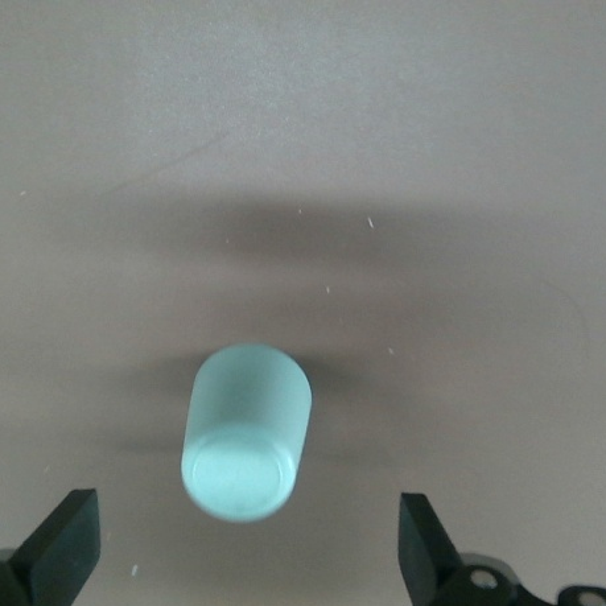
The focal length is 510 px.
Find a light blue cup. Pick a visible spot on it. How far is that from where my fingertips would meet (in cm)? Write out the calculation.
Where the fingertips would meet: pixel (254, 504), depth ≈ 16.4 cm
Light blue cup: pixel (251, 395), depth ≈ 27.1 cm
Ahead = object depth - fingertip depth = 27.1 - 16.4 = 10.7 cm
Right of the fingertips ≈ -0.9 cm
Down from the fingertips ≈ -1.9 cm
Total distance = √(ahead² + right² + down²) = √(10.7² + (-0.9)² + (-1.9)²) = 10.9 cm
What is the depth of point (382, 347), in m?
0.314
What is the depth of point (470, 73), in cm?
26.4
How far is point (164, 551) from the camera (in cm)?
36.8
